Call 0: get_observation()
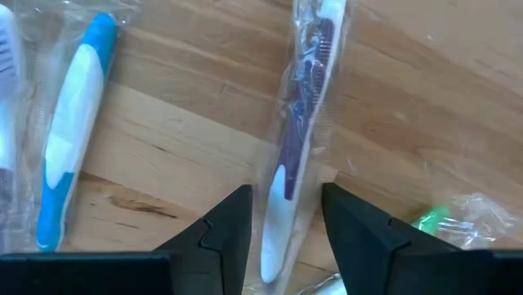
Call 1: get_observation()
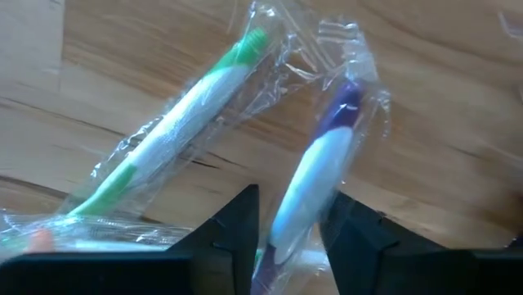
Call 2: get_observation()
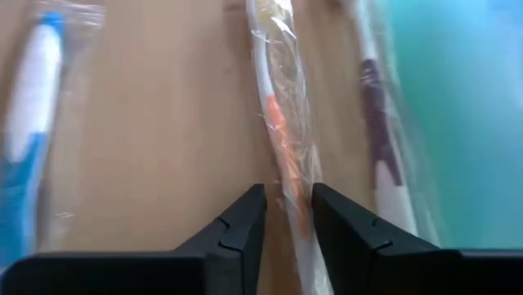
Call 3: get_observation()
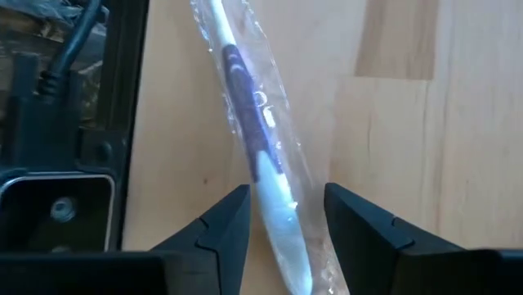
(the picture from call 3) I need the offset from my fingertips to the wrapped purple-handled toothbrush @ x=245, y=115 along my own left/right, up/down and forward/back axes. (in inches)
left by 0.8 inches / up by 1.2 inches / forward by 0.4 inches
